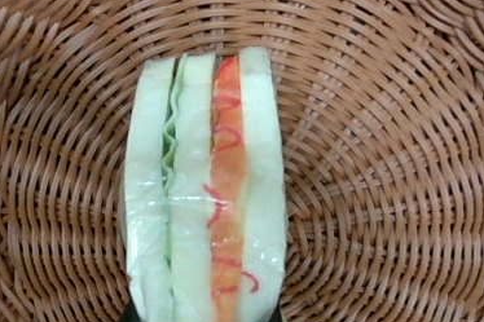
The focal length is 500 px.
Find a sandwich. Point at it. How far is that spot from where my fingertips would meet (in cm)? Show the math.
Where the fingertips would meet: at (206, 318), depth ≈ 16.3 cm
Sandwich: at (209, 230), depth ≈ 13.5 cm
Forward = object depth − fingertip depth = 13.5 − 16.3 = -2.8 cm
Right of the fingertips ≈ 0.3 cm
Down from the fingertips ≈ -3.3 cm
Distance = √(forward² + right² + down²) = √((-2.8)² + 0.3² + (-3.3)²) = 4.3 cm
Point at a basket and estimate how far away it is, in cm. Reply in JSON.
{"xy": [448, 100], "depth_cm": 19.9}
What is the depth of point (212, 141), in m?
0.145
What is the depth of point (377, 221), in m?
0.212
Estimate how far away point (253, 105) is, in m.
0.152
